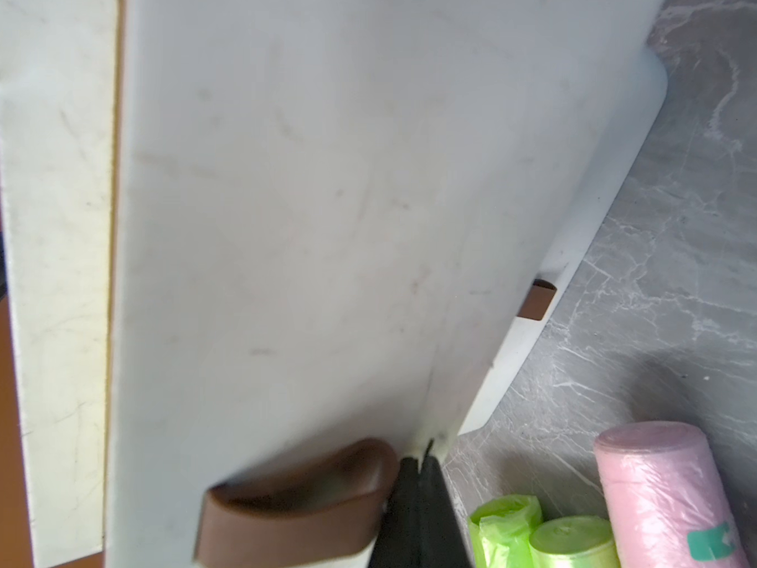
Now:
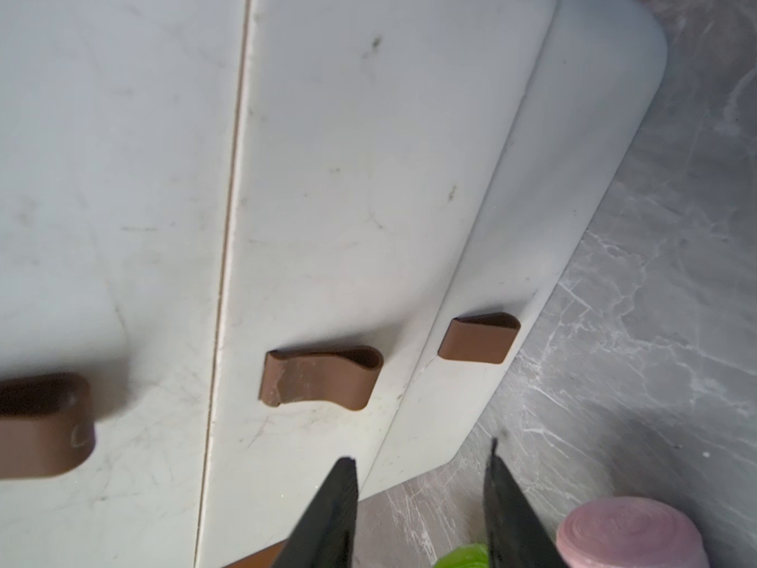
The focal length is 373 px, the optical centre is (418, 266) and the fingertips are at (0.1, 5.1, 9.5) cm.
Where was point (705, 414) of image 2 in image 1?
[704, 346]
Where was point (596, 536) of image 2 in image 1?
[626, 437]
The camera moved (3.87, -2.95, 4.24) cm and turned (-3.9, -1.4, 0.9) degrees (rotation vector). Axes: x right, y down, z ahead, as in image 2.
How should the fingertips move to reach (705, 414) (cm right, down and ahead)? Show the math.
In image 1: (704, 346)
Lens distortion: small
Corrected for the turn = (704, 346) rotated by (3.9, 1.4, -0.9) degrees = (716, 316)
Shift in y = 316 - 414 = -98 px
Pixels from centre = 316 - 266 = 50 px
Depth = (focal length * move down - pixels from centre * move ahead) / shift = (373 * (-2.95) - 50 * 4.24) / (-98) = (-1100.35 - 212) / (-98) = -1312.35 / (-98) = 13.4 cm
Right of the camera ~ 10.3 cm
Down from the camera ~ 5.0 cm
From the fingertips = (right, down, depth) - fingertips = (10.3, 5.0, 13.4) - (0.1, 5.1, 9.5) = (10.2, -0.1, 3.9) cm
If I closed now, would that point be between the fingertips? no
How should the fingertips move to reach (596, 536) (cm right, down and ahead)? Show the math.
In image 1: (626, 437)
Lens distortion: small
Corrected for the turn = (626, 437) rotated by (3.9, 1.4, -0.9) degrees = (634, 406)
Shift in y = 406 - 536 = -130 px
Pixels from centre = 406 - 266 = 140 px
Depth = (focal length * move down - pixels from centre * move ahead) / shift = (373 * (-2.95) - 140 * 4.24) / (-130) = (-1100.35 - 593.6) / (-130) = -1693.95 / (-130) = 13.0 cm
Right of the camera ~ 6.2 cm
Down from the camera ~ 8.8 cm
From the fingertips = (right, down, depth) - fingertips = (6.2, 8.8, 13.0) - (0.1, 5.1, 9.5) = (6.1, 3.7, 3.5) cm
If I closed now, would that point be between the fingertips? no
